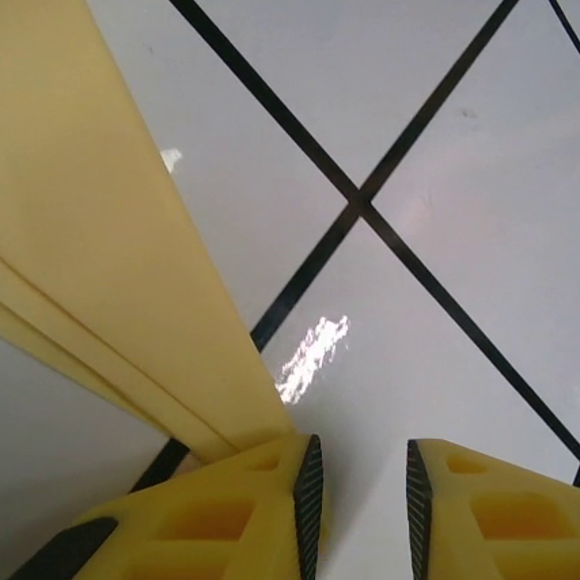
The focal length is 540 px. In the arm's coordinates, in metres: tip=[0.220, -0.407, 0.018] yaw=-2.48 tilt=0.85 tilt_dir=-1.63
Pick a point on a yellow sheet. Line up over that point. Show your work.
Yellow sheet: pixel (56, 211)
Going straight down, the gripper lands at: (332, 453)
Gap right in the picture ~ -0.049 m
Gap up in the picture ~ 0.039 m
Picture right, in the arm's axes = (cos(yaw), sin(yaw)) = (cos(-2.48), sin(-2.48)) = (-0.789, -0.614)
Picture up, in the arm's axes = (-sin(yaw), cos(yaw)) = (0.614, -0.789)
Move = gap right * picture right + gap up * picture up = -0.049 * (-0.789, -0.614) + 0.039 * (0.614, -0.789) = (0.063, -0.001) m
Target = tip + move = (0.220, -0.407) + (0.063, -0.001) = (0.283, -0.408) m
Distance to move = sqrt(0.063**2 + (-0.001)**2) = 0.063 m
Lined up before moving (within 0.02 m)? 0.063 >= 0.02, so no
